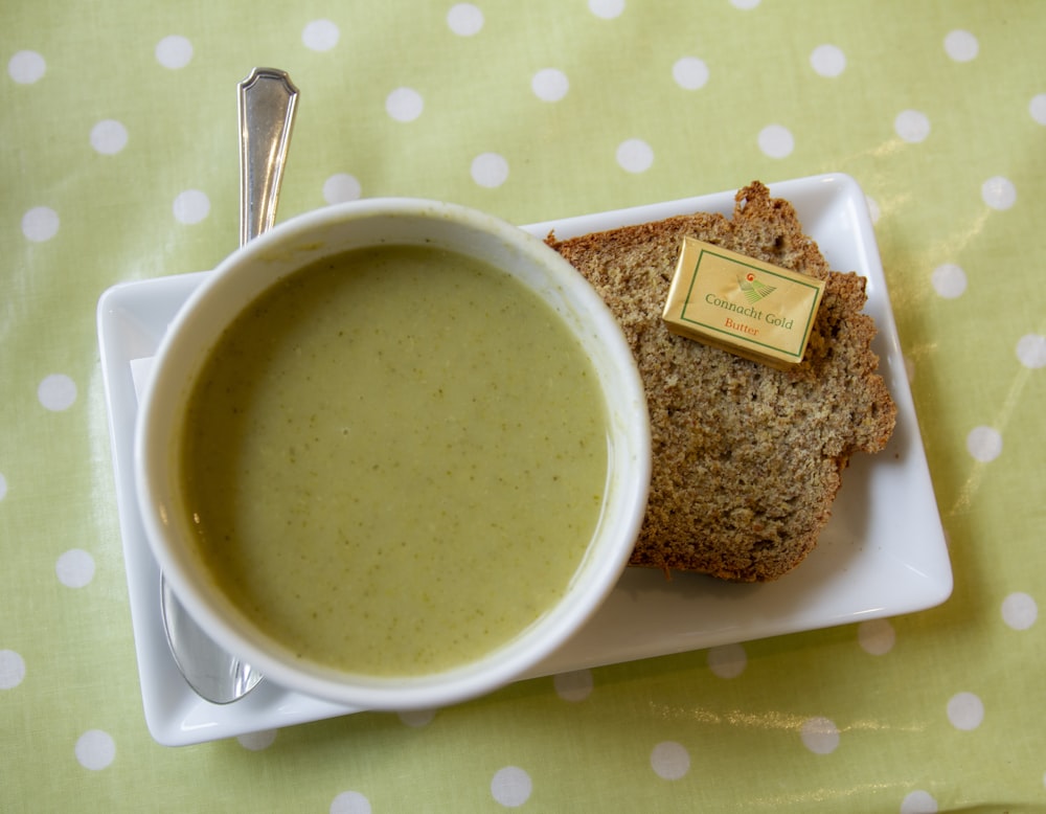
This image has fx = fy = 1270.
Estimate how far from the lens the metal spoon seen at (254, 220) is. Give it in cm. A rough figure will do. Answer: 36 cm.
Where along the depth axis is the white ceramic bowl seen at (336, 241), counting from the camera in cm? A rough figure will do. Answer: 31 cm.
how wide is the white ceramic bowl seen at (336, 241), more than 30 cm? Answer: Nope.
